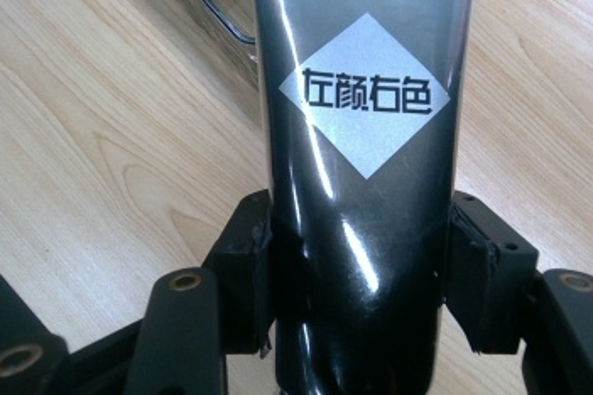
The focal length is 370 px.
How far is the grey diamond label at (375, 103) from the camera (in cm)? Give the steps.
Real size ≈ 2.5 cm
Opposite edges: (320, 49), (410, 138)
Size in the image = sqrt((410 - 320)^2 + (138 - 49)^2) = 127 px
Depth = focal length * real size / size in the image = 370 * 2.5 / 127 = 7.3 cm
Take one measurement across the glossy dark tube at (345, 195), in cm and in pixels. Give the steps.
Real size ≈ 3.9 cm
Opposite edges: (272, 195), (450, 195)
Size in the image = 450 - 272 = 178 px
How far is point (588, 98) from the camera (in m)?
0.226
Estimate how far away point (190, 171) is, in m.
0.229
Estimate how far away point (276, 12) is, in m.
0.073
